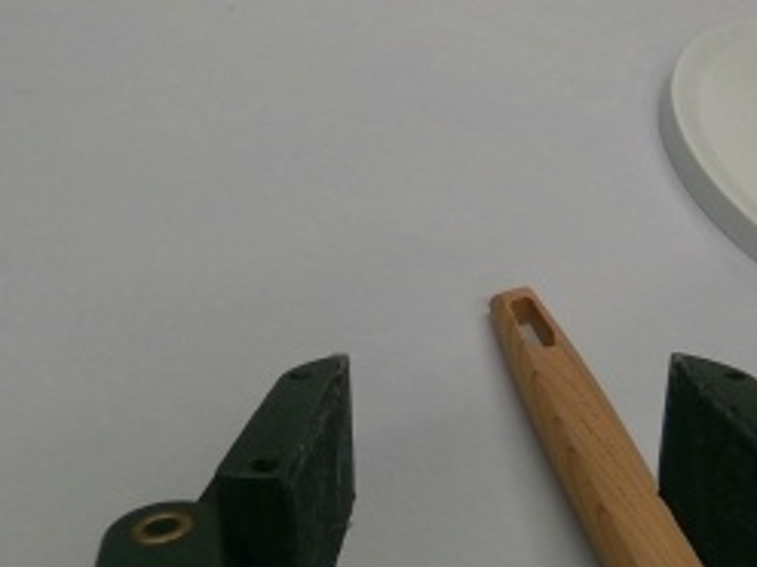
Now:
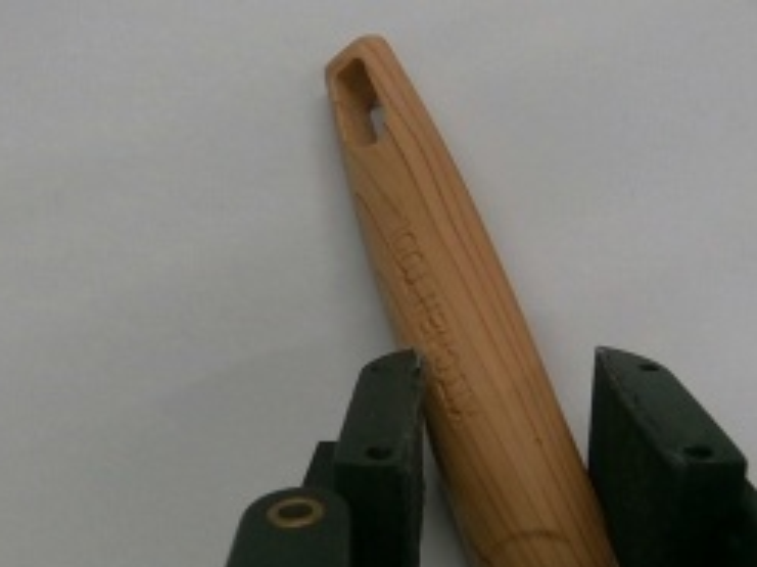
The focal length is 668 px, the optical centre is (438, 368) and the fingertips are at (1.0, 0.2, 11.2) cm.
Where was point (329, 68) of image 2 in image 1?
[498, 299]
